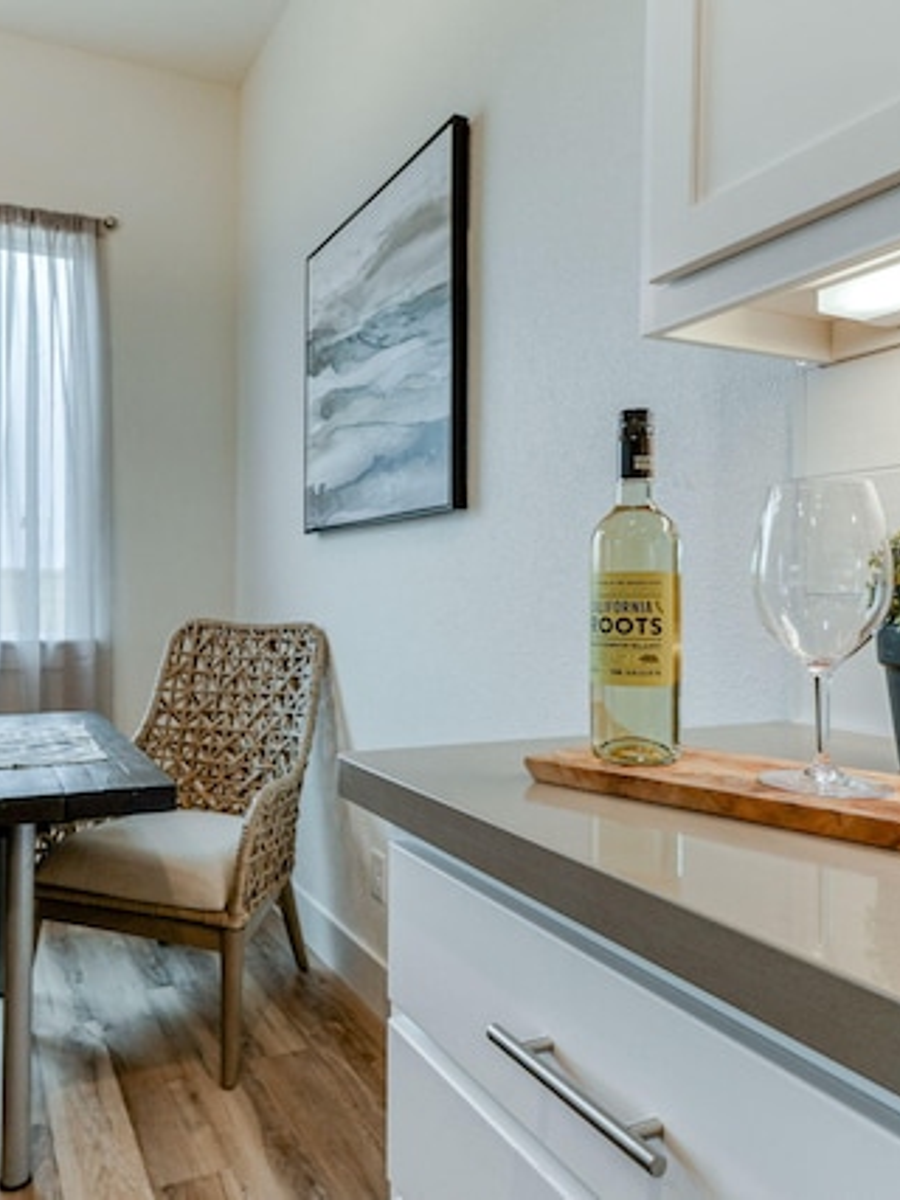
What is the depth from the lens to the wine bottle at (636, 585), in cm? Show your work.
Edges: (636, 406), (636, 766)
Physical span across the view ≈ 34.3 cm
Apparent span = 766 − 406 = 360 px
Focal length ≈ 860 px
Depth = focal length × physical span ÷ apparent span = 860 × 34.3 ÷ 360 = 81.9 cm
